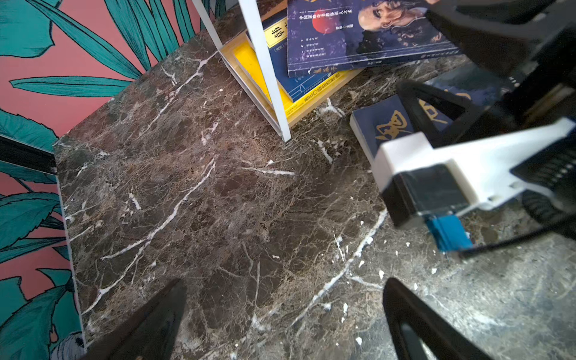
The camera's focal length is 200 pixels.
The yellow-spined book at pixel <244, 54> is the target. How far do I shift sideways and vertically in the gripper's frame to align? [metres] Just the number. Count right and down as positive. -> -0.058, -0.102
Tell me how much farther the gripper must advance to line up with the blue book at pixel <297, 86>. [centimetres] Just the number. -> 22.4
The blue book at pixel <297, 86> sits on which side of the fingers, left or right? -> right
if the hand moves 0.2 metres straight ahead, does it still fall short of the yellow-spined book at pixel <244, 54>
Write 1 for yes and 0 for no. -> 1
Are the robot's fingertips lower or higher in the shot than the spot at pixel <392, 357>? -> higher
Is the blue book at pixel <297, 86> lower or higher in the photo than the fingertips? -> higher
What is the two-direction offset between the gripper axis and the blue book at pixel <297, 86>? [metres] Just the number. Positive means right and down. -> 0.019, -0.065
